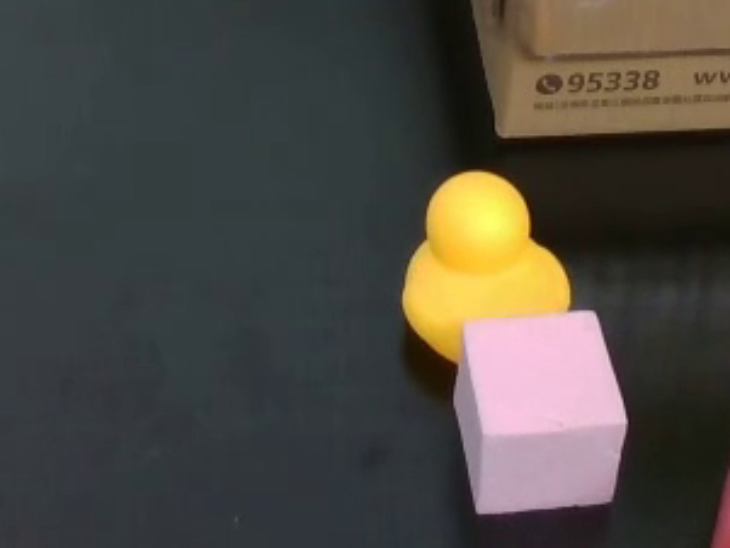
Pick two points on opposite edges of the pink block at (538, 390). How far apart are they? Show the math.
Actual size ≈ 4.6 cm
Edges: (532, 318), (549, 506)
Size in pixels = √((549 - 532)² + (506 - 318)²) = 189 px
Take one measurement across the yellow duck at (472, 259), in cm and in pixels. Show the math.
Actual size ≈ 4.0 cm
Edges: (403, 292), (530, 233)
Size in pixels = √((530 - 403)² + (292 - 233)²) = 140 px
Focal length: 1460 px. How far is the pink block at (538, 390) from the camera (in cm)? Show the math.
Distance = focal length × actual size / size in pixels = 1460 × 4.6 / 189 = 35.5 cm
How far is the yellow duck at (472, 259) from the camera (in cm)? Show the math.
Distance = focal length × actual size / size in pixels = 1460 × 4.0 / 140 = 41.7 cm
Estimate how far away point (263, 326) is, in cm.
41.5
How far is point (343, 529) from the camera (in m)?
0.37
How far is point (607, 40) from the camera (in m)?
0.44
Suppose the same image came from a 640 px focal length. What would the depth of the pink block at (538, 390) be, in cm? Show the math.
Distance = focal length × actual size / size in pixels = 640 × 4.6 / 189 = 15.6 cm
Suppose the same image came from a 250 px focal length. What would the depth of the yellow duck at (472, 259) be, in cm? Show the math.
Distance = focal length × actual size / size in pixels = 250 × 4.0 / 140 = 7.1 cm
